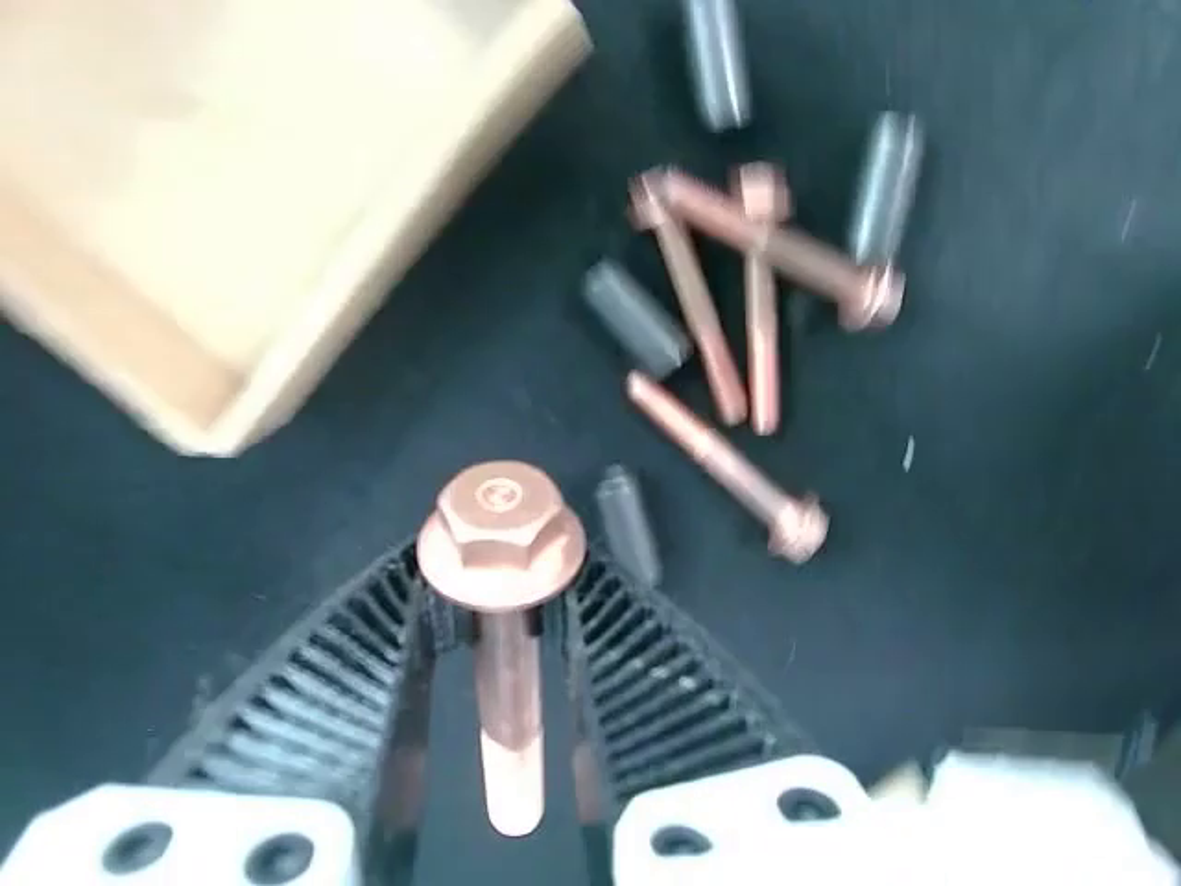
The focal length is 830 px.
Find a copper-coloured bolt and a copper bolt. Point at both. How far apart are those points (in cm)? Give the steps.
Copper-coloured bolt: pixel (650, 213), depth ≈ 24.3 cm
Copper bolt: pixel (798, 521), depth ≈ 26.0 cm
Offset in the image plane ≈ 10.3 cm
Depth offset = 26.0 − 24.3 = 1.7 cm
Total distance = √(offset in the image plane² + depth offset²) = √(10.3² + 1.7²) = 10.4 cm
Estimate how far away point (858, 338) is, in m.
0.247
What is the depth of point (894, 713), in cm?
27.7
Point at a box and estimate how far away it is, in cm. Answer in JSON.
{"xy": [227, 174], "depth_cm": 25.7}
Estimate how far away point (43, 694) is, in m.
0.328
